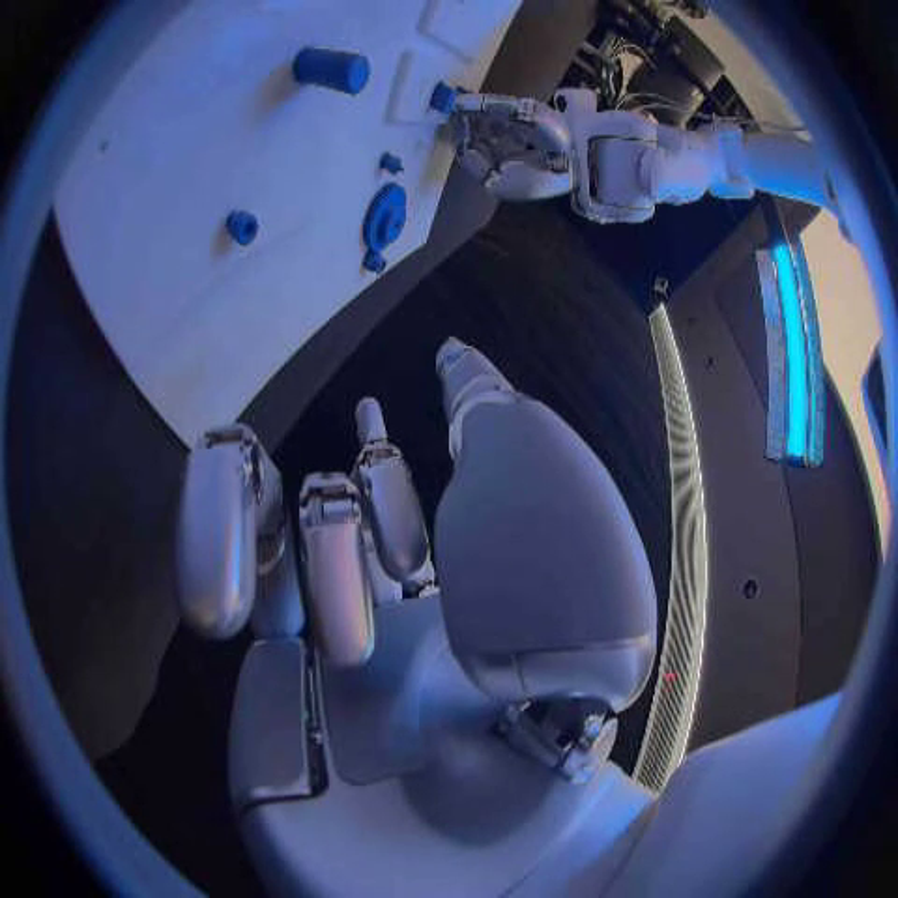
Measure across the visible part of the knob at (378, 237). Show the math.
Physical span ≈ 7.8 cm
Edges: (368, 268), (396, 184)
Apparent span = √((396 - 368)² + (268 - 184)²) = 89 px
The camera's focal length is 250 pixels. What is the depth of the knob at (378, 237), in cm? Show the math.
Distance from the camera = focal length × physical span / apparent span = 250 × 7.8 / 89 = 21.9 cm
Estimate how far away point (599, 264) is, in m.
1.89
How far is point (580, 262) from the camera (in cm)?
172.3
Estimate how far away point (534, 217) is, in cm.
175.7
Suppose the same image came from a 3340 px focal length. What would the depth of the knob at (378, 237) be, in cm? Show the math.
Distance from the camera = focal length × physical span / apparent span = 3340 × 7.8 / 89 = 292.7 cm
